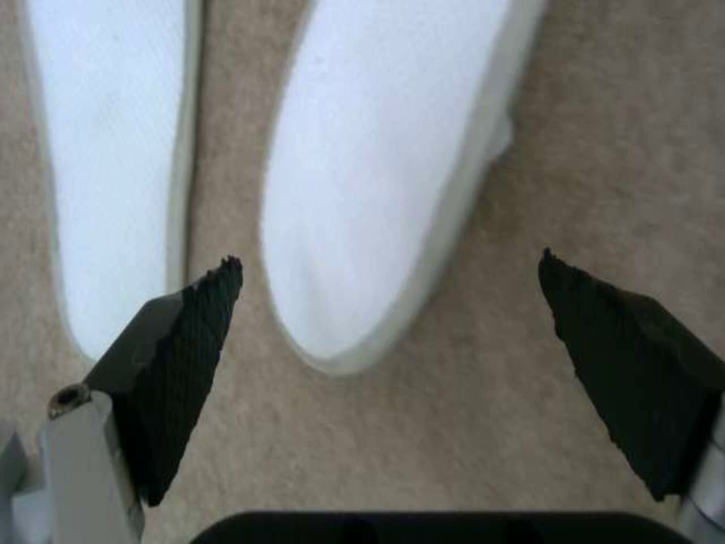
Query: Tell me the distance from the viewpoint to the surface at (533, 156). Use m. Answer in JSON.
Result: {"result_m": 0.155}
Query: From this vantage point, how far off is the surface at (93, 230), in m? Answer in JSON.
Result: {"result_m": 0.220}
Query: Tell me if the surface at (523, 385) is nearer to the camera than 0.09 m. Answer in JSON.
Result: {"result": false}
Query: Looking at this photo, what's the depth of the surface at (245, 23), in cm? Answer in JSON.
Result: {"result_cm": 20.9}
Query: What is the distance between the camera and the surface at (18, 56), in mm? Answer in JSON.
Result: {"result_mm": 283}
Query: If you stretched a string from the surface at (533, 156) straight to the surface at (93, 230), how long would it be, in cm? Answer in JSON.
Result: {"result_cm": 24.5}
